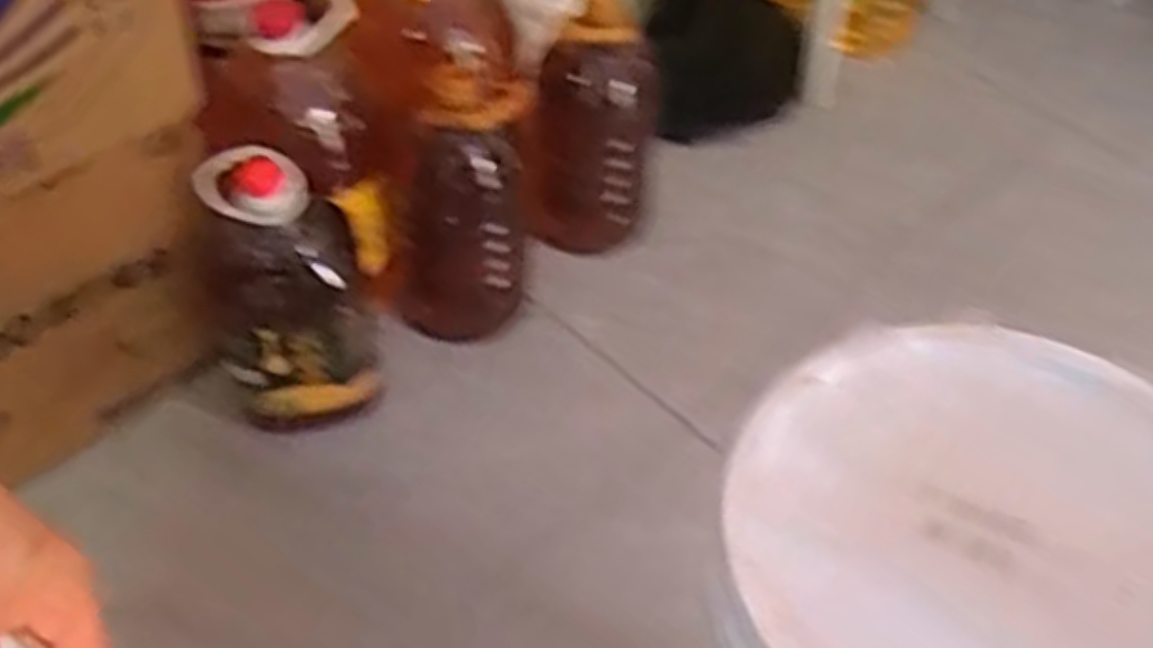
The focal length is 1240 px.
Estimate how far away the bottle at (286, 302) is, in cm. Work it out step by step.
Edges: (255, 145), (306, 425)
Physical span ~ 31.1 cm
Span in the image = sqrt((306 - 255)**2 + (425 - 145)**2) = 285 px
Depth = focal length * physical span / span in the image = 1240 * 31.1 / 285 = 135.3 cm
